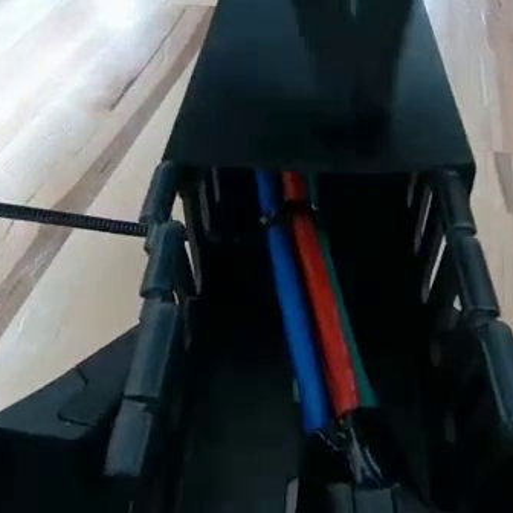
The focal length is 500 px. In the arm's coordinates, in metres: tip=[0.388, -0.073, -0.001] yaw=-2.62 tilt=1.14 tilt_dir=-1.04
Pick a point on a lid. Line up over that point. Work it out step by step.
Lid: at (303, 87)
Spot straight below the gripper: (307, 329)
Offset right in the picture ≈ -0.002 m
Offset up in the picture ≈ 0.027 m
Picture right, in the arm's axes = (cos(yaw), sin(yaw)) = (cos(-2.62), sin(-2.62)) = (-0.867, -0.498)
Picture up, in the arm's axes = (-sin(yaw), cos(yaw)) = (0.498, -0.867)
Move = offset right × picture right + offset up × picture up = -0.002 × (-0.867, -0.498) + 0.027 × (0.498, -0.867) = (0.015, -0.022) m
Goal = tip + move = (0.388, -0.073) + (0.015, -0.022) = (0.403, -0.095) m
Length of the move = √(0.015² + (-0.022)²) = 0.027 m
Lined up already (within 0.02 m)? 0.027 ≥ 0.02, so no
